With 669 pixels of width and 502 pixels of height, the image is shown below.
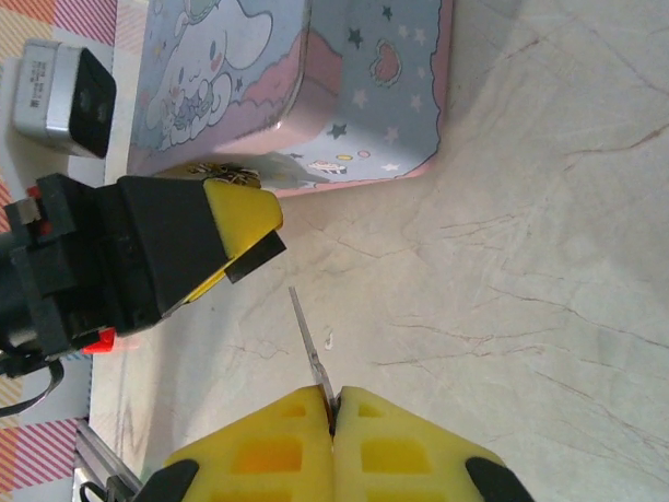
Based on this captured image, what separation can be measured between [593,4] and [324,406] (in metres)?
0.15

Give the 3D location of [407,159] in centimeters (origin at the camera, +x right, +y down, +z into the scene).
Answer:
(2.9, -3.6, 17.1)

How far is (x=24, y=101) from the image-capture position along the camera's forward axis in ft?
0.57

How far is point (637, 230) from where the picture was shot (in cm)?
12.7

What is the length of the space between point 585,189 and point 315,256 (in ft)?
0.45

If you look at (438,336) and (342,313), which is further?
(342,313)

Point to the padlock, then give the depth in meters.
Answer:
(258, 257), 0.203 meters

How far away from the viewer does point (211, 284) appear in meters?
0.19

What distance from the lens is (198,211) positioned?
6.90 inches

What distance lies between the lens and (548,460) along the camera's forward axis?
5.53 inches

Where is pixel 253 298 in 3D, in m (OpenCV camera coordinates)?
(-0.054, 0.031, 0.285)

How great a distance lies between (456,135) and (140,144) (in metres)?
0.17

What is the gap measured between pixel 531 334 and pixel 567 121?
7.2cm

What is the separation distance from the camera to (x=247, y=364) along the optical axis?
0.931 feet

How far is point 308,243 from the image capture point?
244mm

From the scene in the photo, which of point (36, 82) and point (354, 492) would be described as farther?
point (36, 82)

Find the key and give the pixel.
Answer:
[309,349]

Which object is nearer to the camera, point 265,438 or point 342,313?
point 265,438

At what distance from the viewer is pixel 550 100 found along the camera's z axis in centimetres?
14.9
